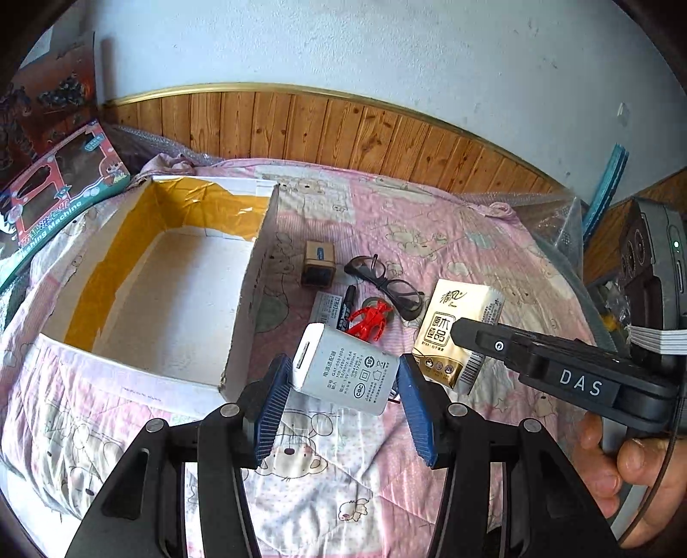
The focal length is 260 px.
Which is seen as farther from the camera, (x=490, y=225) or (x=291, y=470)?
(x=490, y=225)

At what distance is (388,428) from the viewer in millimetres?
277

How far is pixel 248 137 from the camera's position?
22.88 inches

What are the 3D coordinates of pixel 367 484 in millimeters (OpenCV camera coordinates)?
(26, 212, 231)

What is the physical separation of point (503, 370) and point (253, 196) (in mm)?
491

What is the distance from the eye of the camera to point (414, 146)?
633 mm

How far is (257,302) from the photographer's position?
1.058 feet

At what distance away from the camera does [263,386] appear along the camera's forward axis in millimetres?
91

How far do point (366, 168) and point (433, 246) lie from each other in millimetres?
317

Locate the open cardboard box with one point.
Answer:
[253, 275]

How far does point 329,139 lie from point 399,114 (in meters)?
0.197

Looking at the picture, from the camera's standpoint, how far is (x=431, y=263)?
0.506 metres

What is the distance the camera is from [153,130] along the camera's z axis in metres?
0.497

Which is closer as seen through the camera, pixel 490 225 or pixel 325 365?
pixel 325 365

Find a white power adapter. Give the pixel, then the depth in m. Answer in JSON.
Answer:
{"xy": [344, 371], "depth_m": 0.104}

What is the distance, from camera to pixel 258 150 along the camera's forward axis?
61.6 centimetres

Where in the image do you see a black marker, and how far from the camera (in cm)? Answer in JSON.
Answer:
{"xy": [350, 301], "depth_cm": 38.6}

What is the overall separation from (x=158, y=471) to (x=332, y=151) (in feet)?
2.398

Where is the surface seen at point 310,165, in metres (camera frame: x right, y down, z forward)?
(-0.088, -0.341, 0.654)
